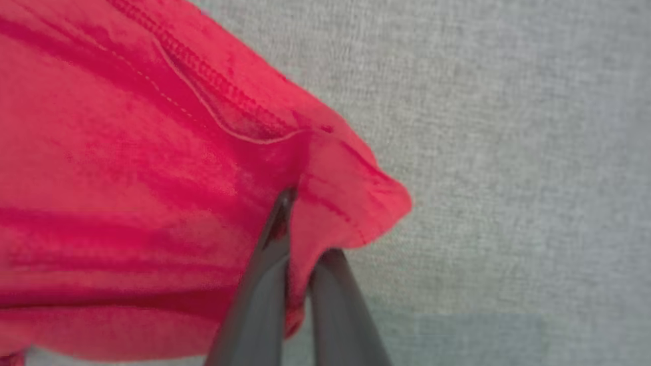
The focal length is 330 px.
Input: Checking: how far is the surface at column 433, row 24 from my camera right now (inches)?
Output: The surface at column 433, row 24 sits about 4.2 inches away.
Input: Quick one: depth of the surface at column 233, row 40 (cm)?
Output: Looks like 9.7 centimetres.
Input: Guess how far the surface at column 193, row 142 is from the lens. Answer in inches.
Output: Approximately 3.9 inches.
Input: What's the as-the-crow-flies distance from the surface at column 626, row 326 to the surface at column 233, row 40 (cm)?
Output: approx 16.6 centimetres
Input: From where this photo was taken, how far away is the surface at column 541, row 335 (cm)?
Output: Roughly 12.0 centimetres from the viewpoint.
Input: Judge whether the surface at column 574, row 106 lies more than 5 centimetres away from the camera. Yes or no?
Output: Yes
